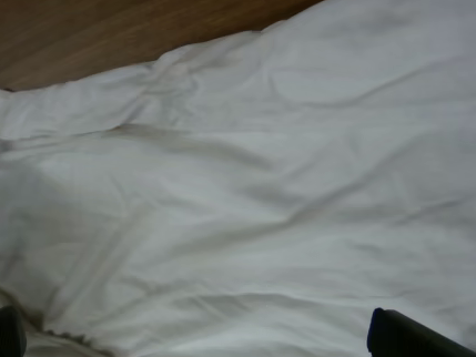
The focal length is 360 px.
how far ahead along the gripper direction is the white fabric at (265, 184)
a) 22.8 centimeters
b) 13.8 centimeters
b

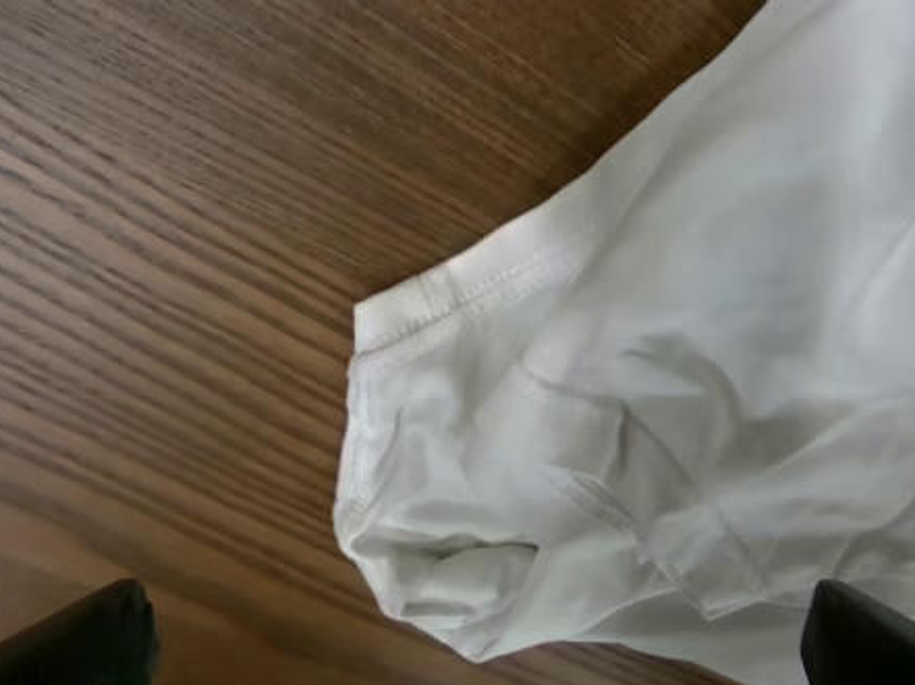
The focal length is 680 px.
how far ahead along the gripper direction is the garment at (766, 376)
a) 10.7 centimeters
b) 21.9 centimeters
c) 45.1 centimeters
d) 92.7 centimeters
a

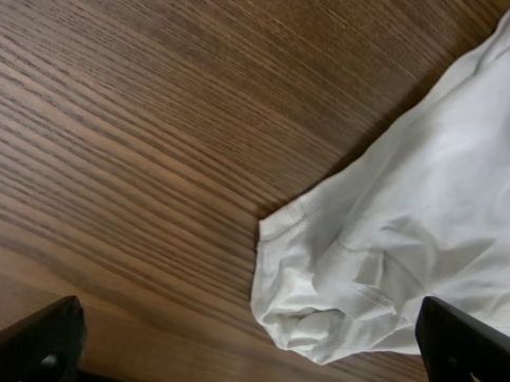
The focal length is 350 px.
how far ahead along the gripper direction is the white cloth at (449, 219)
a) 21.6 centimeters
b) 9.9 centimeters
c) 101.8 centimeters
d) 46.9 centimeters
b

